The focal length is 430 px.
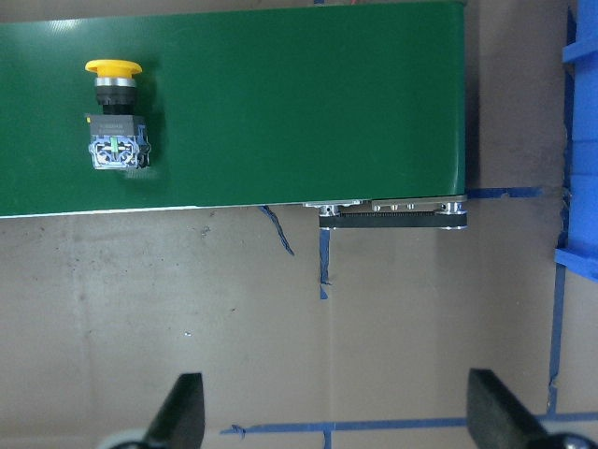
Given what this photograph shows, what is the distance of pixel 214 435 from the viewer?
0.454 meters

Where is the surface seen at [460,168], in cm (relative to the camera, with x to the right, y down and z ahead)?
(12.6, -4.3, 34.9)

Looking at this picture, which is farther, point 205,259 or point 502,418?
point 205,259

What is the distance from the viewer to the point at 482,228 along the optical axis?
0.425 m

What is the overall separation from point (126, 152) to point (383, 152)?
0.655 feet

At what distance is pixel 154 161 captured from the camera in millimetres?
347

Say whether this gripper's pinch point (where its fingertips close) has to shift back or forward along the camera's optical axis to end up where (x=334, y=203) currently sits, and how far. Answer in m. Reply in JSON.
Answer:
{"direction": "forward", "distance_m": 0.191}

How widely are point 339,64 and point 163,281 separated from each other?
26.5cm

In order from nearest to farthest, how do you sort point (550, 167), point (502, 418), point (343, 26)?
point (502, 418)
point (343, 26)
point (550, 167)

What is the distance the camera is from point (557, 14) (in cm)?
39.6

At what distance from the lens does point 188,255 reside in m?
0.428

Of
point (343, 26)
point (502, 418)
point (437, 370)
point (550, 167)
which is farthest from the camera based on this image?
point (437, 370)

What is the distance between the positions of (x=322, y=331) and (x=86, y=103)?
0.975ft

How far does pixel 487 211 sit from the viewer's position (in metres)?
0.422

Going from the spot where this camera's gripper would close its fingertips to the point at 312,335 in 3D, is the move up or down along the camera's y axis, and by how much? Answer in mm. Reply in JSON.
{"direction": "down", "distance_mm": 56}

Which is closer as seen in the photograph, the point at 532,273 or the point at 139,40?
the point at 139,40

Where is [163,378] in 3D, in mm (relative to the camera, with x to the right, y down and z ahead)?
(-146, 162, 445)

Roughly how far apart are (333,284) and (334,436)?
0.540 feet

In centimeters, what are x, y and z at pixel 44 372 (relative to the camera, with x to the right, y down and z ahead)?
(-26.9, 15.6, 44.4)

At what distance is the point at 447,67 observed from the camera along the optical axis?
339mm

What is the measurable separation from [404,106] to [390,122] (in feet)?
0.054

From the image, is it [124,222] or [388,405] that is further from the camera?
[388,405]

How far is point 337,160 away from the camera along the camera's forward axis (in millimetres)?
347

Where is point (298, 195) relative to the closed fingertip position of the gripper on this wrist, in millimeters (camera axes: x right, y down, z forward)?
(-16, -82, 189)

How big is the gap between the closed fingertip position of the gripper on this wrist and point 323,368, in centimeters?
29.9

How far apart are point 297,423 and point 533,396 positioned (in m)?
0.248

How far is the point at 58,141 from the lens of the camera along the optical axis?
345mm
